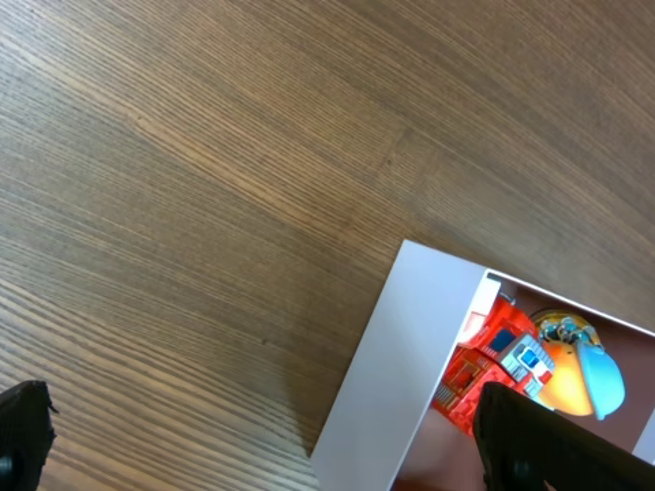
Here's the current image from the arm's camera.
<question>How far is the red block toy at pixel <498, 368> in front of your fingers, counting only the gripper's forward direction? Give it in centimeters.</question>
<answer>14.8cm or so.</answer>
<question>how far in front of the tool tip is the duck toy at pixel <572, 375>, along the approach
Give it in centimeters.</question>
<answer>15.1cm.</answer>
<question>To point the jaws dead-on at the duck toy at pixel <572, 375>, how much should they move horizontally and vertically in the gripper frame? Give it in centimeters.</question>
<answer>Move 20.1cm right and 13.1cm down.</answer>
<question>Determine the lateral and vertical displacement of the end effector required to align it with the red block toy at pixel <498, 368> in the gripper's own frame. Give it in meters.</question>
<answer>Go 0.149m right and 0.122m down.</answer>
